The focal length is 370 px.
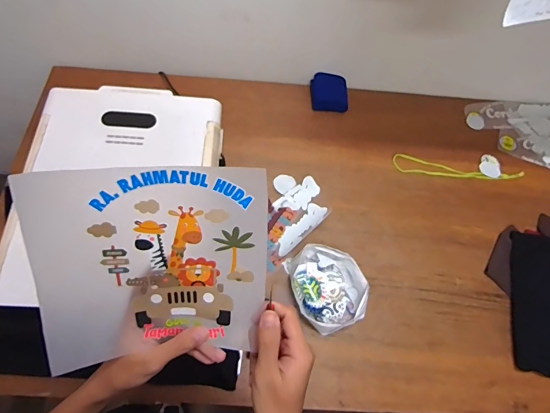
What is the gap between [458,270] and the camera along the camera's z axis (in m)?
0.96

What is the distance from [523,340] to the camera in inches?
35.38

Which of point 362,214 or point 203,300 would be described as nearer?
point 203,300

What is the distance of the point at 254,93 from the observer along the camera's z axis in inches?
45.03

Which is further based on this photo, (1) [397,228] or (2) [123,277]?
(1) [397,228]

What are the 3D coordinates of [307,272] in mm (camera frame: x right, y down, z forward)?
(75, 158, 892)

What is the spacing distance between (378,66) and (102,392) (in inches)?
44.05

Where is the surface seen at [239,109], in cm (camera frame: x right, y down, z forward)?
(-10.9, -29.5, 110.5)

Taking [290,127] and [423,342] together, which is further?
[290,127]

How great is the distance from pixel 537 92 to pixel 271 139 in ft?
2.88

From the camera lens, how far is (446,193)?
1.05m

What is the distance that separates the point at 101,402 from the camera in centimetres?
37.3

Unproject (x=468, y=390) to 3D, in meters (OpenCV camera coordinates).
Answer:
(0.423, 0.404, 0.840)

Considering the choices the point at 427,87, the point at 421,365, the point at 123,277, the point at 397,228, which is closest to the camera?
the point at 123,277

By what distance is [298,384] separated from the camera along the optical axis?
0.35 meters

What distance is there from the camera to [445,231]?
100.2 centimetres

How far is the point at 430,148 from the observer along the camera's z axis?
1120 millimetres

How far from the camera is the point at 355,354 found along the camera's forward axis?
2.736 ft

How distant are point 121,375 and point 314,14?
41.36 inches

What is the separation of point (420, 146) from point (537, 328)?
543 millimetres

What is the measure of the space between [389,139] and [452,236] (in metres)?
0.33

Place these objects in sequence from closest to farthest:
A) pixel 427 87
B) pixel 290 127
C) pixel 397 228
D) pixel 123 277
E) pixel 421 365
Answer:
pixel 123 277 → pixel 421 365 → pixel 397 228 → pixel 290 127 → pixel 427 87

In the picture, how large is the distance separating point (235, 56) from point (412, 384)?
992 millimetres
